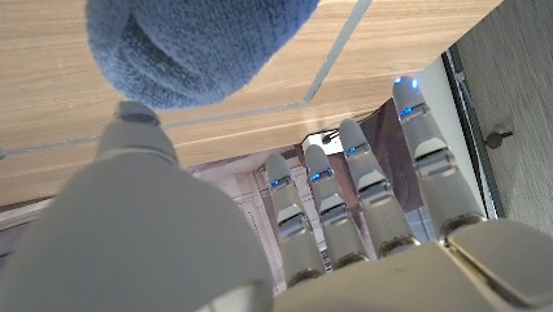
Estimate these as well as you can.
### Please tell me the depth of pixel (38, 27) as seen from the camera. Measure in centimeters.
I'd say 25.4 centimeters.

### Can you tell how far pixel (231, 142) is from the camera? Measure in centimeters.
Close to 65.0 centimeters.

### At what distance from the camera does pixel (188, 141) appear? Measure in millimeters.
That's 572 millimeters.

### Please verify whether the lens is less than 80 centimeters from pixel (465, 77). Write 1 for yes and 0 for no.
0

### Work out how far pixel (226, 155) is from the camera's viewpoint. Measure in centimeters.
Close to 74.1 centimeters.

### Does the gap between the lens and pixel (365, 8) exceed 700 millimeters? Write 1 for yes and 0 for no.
0

